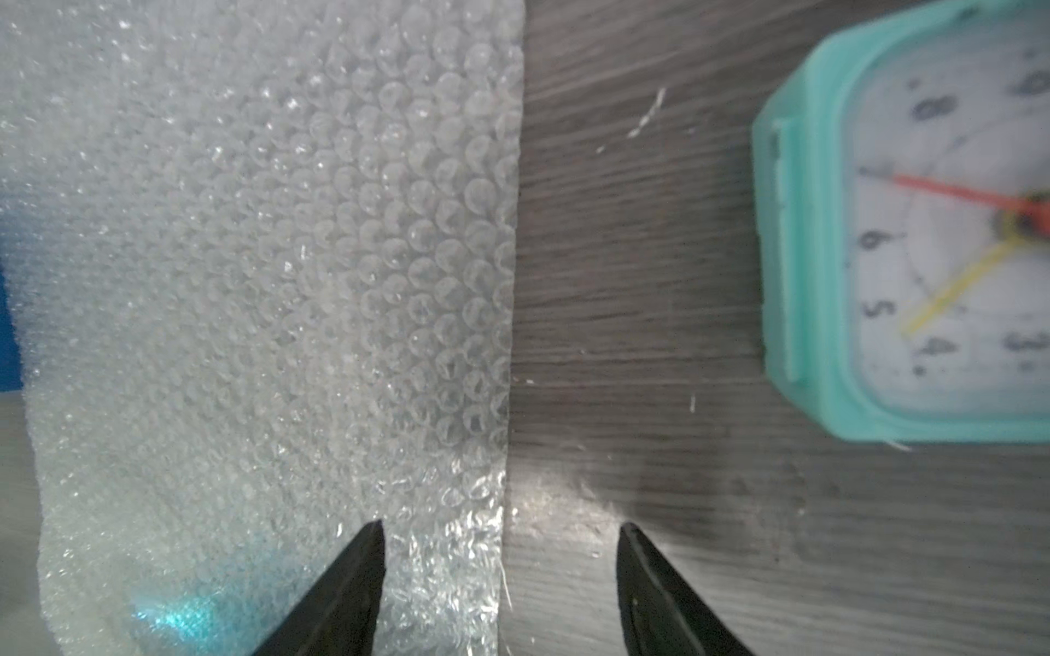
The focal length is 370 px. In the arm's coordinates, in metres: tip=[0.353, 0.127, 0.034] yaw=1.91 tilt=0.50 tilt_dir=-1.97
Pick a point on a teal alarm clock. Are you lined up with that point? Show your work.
Teal alarm clock: pixel (909, 227)
Spot straight below the gripper: (537, 496)
Error right in the picture ~ 0.069 m
Error up in the picture ~ 0.071 m
Picture right, in the arm's axes = (cos(yaw), sin(yaw)) = (cos(1.91), sin(1.91)) = (-0.333, 0.943)
Picture up, in the arm's axes = (-sin(yaw), cos(yaw)) = (-0.943, -0.333)
Move = error right * picture right + error up * picture up = 0.069 * (-0.333, 0.943) + 0.071 * (-0.943, -0.333) = (-0.090, 0.041) m
New position = tip + move = (0.353, 0.127) + (-0.090, 0.041) = (0.263, 0.168) m
Length of the move = sqrt((-0.090)**2 + 0.041**2) = 0.099 m
Lined up (within 0.02 m)? 0.099 >= 0.02, so no
